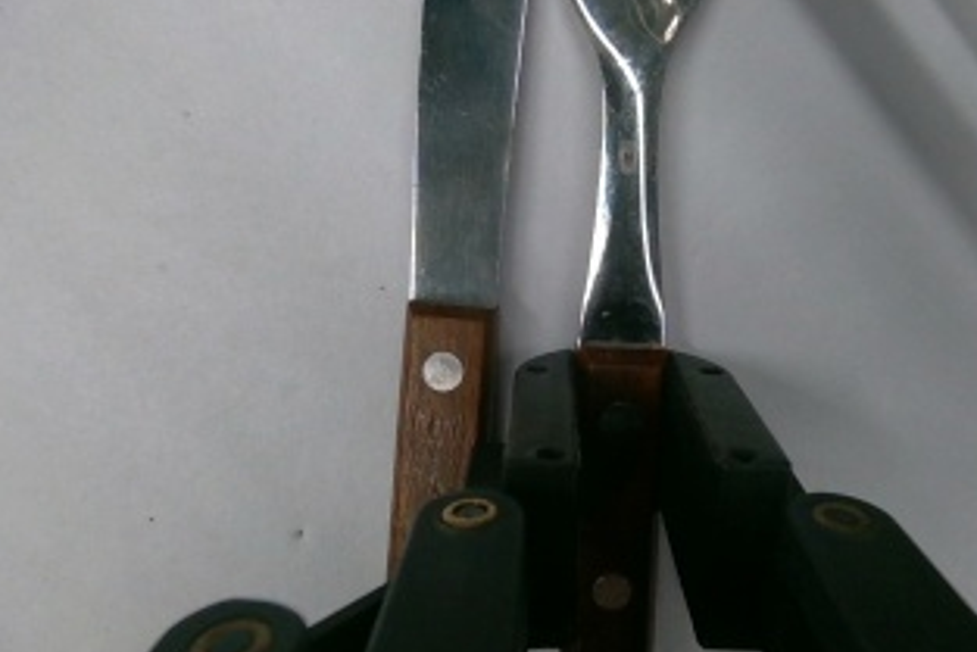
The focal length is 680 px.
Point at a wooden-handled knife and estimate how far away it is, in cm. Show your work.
Location: (472, 20)
Edge pixels: (412, 273), (496, 280)
Size in the image = √((496 − 412)² + (280 − 273)²) = 84 px
Actual size ≈ 1.2 cm
Depth = focal length × actual size ÷ size in the image = 680 × 1.2 ÷ 84 = 9.7 cm
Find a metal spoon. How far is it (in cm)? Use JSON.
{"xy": [638, 20], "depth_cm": 9.5}
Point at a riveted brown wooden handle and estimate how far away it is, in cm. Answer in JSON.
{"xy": [451, 332], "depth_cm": 9.7}
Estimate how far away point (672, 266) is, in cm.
10.1
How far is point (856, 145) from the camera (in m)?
0.099
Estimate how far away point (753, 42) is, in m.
0.096
